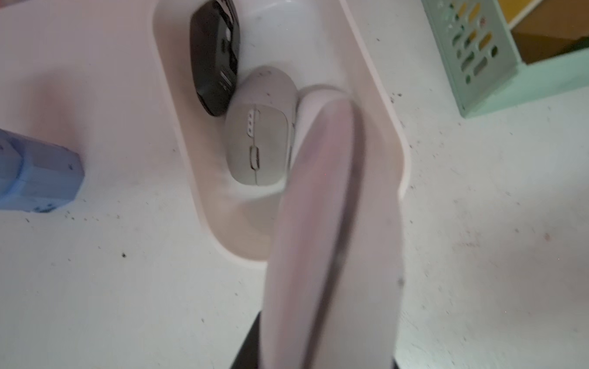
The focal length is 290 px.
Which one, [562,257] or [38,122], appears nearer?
[562,257]

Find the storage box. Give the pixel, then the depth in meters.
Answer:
[321, 36], 0.291 meters

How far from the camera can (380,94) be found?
214 mm

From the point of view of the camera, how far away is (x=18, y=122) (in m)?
0.324

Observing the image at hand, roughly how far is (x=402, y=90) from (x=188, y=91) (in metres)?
0.201

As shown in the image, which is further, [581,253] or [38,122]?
[38,122]

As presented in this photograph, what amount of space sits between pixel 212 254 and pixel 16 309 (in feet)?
0.622

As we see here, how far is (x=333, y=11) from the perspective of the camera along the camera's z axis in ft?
0.830

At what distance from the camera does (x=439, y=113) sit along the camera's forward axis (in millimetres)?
270

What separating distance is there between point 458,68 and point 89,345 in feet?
1.349

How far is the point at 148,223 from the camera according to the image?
29.4cm

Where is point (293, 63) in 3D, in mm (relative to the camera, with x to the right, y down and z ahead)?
(0, -116, 290)

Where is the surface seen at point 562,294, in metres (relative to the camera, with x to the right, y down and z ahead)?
(0.230, 0.087, 0.241)

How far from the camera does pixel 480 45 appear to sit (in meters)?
0.219

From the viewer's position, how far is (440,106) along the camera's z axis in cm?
27.0

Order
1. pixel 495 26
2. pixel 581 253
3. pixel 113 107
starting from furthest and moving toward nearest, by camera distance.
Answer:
pixel 113 107 > pixel 581 253 > pixel 495 26

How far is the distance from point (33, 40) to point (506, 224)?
0.520 meters

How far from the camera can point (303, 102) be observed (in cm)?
27.1
